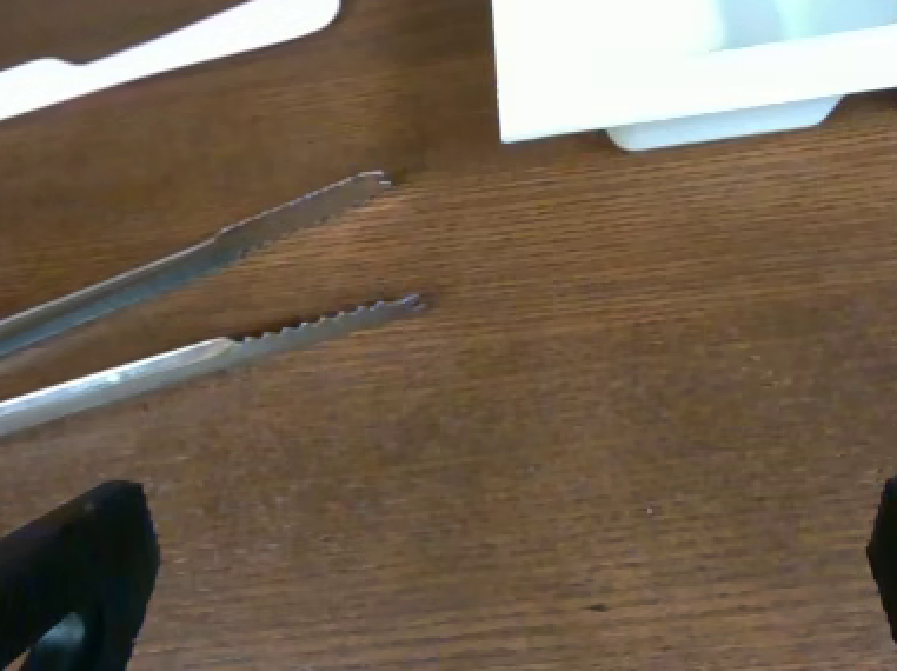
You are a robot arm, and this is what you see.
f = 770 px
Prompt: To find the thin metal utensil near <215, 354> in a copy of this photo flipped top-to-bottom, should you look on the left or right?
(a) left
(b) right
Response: a

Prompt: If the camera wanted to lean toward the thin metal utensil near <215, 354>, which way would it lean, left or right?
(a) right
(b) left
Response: b

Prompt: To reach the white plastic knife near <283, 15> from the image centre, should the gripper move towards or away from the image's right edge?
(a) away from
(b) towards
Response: a

